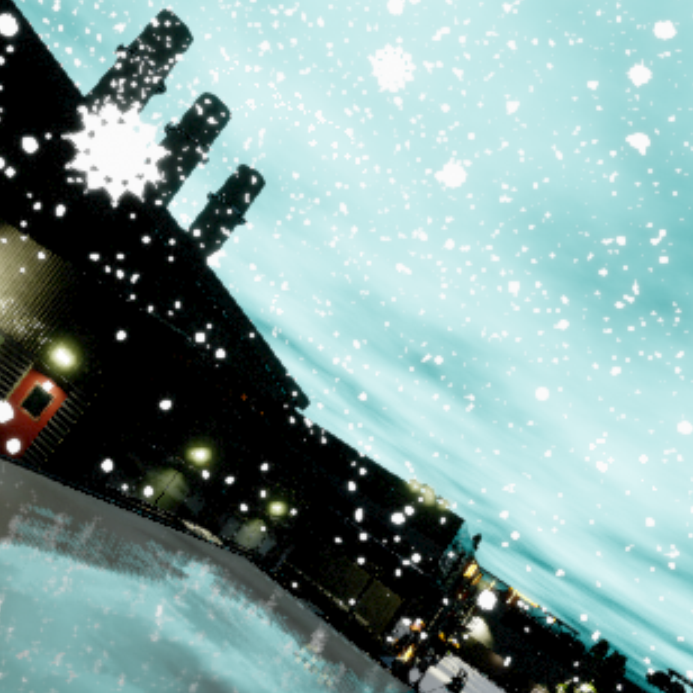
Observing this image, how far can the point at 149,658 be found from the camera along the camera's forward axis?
118 inches

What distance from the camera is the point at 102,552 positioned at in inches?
164

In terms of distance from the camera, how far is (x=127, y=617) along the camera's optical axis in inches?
130

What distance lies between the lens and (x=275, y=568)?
3034 centimetres

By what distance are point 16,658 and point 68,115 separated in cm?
2053

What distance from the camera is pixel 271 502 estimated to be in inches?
1056

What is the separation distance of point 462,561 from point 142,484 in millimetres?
50116

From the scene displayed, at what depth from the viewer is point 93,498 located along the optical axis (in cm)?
564

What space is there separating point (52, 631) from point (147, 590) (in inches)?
62.6

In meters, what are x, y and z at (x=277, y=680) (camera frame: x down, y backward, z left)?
(2.02, -4.24, 0.43)

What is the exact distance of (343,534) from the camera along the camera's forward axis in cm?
5186

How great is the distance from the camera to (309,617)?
26.5 feet

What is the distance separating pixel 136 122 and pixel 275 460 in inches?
979

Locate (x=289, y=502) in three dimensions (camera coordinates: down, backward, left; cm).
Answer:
(630, -2846, 241)

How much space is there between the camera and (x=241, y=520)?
25655 mm

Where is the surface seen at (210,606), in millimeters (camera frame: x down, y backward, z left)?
(1822, -4883, 966)
